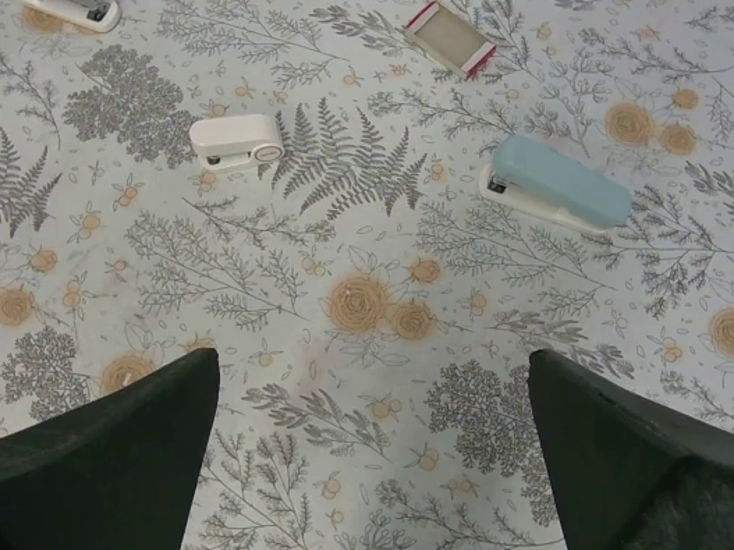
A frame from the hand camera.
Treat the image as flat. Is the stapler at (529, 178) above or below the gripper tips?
above
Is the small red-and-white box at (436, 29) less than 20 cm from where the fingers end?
no
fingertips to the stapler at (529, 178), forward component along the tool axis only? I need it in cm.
22.0 cm
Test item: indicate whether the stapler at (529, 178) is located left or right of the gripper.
right
